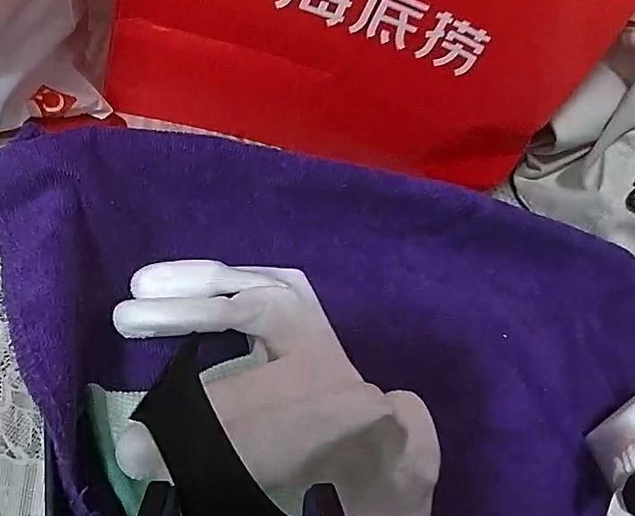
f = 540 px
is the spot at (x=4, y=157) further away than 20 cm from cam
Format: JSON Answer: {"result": false}
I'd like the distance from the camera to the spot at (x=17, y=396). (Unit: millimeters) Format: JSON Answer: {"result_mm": 145}
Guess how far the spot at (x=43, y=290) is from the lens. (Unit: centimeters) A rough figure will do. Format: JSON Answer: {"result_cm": 14}
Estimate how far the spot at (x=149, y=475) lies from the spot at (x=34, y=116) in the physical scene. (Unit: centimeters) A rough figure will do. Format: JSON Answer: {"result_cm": 17}
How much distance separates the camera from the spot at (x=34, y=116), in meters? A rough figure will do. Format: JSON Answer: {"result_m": 0.21}
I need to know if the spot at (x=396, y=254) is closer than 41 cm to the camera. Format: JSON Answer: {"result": true}
